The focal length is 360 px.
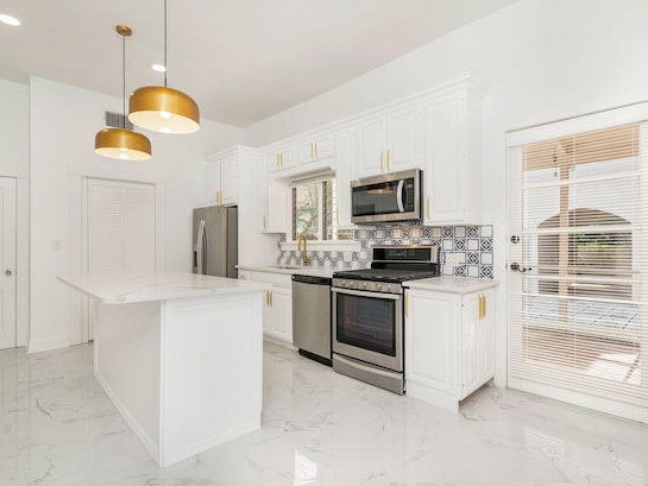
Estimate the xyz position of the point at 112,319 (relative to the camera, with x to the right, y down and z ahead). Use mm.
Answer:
(-1622, 584, 2796)

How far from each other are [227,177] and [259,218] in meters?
0.73

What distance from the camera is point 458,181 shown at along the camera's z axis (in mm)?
2895

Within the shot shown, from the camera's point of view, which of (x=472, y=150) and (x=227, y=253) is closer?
(x=472, y=150)

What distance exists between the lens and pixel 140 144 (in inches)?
108

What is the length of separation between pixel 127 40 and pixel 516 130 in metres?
3.60

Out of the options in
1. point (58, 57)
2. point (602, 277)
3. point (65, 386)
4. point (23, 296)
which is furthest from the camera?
point (23, 296)

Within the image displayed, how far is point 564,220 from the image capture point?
2.66m

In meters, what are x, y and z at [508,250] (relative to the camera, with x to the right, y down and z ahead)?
(1.52, 0.06, 2.94)

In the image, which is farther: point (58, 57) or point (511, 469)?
point (58, 57)

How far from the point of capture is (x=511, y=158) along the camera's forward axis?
2.93 m

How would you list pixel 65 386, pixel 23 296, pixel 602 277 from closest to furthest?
pixel 602 277
pixel 65 386
pixel 23 296

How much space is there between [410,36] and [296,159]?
1.80 metres

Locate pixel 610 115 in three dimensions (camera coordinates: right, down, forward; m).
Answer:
(1.97, -0.87, 2.44)

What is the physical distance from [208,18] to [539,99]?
2.77m

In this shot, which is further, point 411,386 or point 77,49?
point 77,49

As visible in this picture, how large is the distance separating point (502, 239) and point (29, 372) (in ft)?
14.6

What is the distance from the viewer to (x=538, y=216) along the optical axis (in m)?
2.79

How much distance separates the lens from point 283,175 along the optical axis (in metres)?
4.61

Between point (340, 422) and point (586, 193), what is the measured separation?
237 centimetres

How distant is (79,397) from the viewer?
2.85 metres

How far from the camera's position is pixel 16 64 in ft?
12.8

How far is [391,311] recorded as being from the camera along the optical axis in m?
2.89
